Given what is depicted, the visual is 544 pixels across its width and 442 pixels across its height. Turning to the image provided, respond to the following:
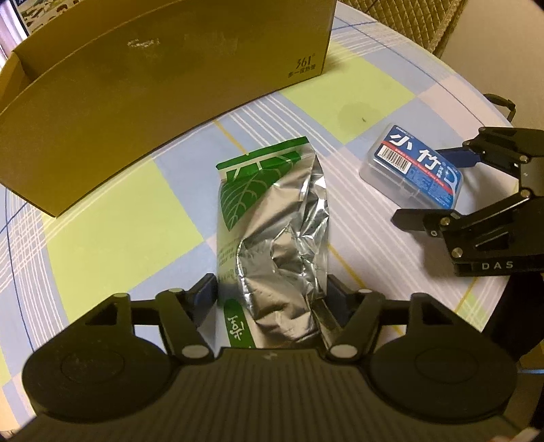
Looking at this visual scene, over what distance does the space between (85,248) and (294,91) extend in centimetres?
25.8

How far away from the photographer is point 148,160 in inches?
8.46

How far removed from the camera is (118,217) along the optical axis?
19.4 cm

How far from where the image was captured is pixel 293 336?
112 millimetres

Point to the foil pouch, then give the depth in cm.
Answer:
(272, 238), 12.9 cm

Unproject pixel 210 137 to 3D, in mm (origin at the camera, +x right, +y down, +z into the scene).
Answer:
(-57, -75, 223)

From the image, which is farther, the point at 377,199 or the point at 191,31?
the point at 377,199

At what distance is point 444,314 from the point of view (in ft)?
0.23

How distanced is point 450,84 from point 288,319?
0.40 m

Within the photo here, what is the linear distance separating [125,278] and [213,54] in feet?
0.61

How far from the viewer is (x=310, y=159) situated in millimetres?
150

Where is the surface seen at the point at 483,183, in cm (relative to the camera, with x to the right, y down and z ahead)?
(23.7, -4.0, 20.9)

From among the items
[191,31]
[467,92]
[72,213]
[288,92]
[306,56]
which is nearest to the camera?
[191,31]

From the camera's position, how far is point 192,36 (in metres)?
0.14

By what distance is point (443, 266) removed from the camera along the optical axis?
0.18 metres

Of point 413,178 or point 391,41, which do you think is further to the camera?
point 391,41

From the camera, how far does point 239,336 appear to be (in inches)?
4.52

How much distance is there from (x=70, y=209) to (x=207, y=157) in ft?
0.50
